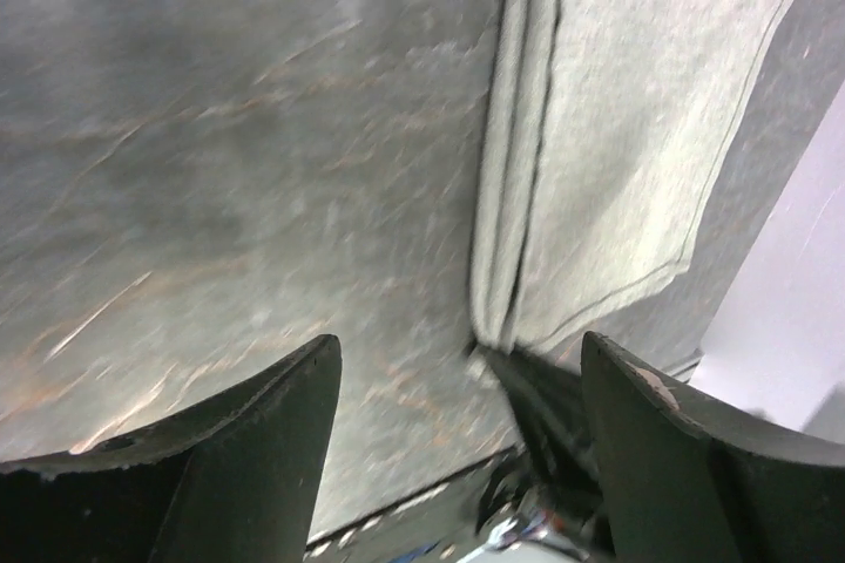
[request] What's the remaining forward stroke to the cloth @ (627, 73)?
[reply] Around 16.1 centimeters.
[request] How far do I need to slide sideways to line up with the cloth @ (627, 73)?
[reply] 8.5 centimeters right.
